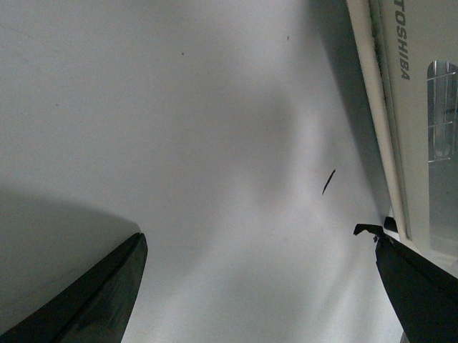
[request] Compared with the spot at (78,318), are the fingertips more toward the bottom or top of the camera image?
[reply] Top.
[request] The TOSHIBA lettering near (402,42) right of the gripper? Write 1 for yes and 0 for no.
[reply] 1
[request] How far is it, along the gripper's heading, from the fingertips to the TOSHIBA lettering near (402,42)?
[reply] Approximately 6.0 centimeters.
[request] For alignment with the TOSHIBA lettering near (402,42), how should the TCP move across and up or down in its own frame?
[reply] 6.8 centimeters to the right, 5.8 centimeters up.
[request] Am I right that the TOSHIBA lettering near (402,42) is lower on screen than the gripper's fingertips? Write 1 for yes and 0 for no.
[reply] 0.
